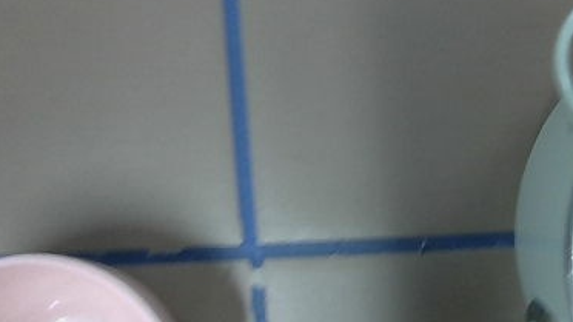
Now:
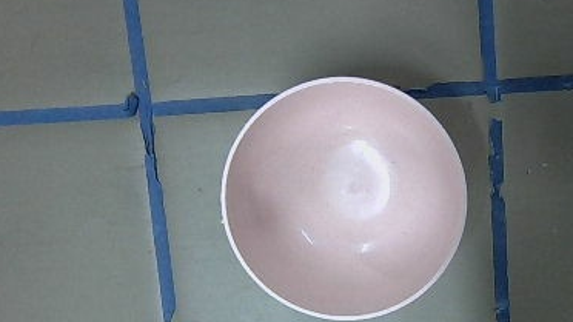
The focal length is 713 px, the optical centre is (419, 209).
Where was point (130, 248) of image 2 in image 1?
out of view
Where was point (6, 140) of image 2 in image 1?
out of view
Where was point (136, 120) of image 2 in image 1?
out of view
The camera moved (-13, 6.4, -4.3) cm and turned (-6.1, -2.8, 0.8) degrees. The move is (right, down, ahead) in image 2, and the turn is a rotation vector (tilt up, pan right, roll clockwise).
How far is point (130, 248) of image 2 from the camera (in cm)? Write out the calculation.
Match in image 1: out of view, so can't triangulate
Depth ≈ 50.4 cm
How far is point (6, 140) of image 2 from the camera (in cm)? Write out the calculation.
Match in image 1: out of view, so can't triangulate
Depth ≈ 49.1 cm
